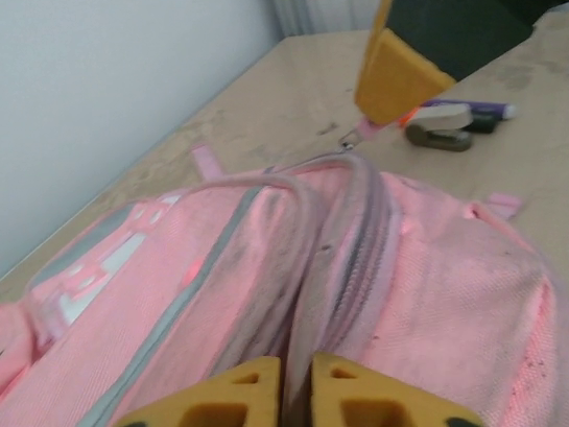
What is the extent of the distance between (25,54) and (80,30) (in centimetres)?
8.9

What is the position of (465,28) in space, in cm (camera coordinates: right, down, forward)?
(6.6, -6.7, 15.0)

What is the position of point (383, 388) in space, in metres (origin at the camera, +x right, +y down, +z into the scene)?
(0.018, 0.031, 0.072)

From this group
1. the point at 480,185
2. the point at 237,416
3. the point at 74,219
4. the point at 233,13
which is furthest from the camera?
the point at 233,13

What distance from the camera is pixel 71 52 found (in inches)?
22.91

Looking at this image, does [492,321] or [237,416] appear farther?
[492,321]

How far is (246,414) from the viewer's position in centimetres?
6.9

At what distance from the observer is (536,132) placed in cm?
39.8

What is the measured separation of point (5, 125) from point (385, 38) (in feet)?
1.797

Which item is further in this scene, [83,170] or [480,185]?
[83,170]

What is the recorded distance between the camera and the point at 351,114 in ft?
1.758

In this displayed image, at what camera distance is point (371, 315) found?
0.101m

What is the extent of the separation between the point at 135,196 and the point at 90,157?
0.479ft

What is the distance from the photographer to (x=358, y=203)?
119 mm

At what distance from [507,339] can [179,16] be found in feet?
2.529

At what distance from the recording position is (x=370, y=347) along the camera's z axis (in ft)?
0.322

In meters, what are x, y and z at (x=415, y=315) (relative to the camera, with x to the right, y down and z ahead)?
(0.033, 0.026, 0.102)

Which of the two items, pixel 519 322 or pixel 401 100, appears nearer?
pixel 519 322

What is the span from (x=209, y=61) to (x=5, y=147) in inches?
15.94

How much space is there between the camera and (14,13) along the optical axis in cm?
51.6

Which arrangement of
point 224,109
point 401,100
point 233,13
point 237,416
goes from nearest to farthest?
1. point 237,416
2. point 401,100
3. point 224,109
4. point 233,13

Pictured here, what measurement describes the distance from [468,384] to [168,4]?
0.766m

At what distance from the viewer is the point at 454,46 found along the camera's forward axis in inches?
5.96
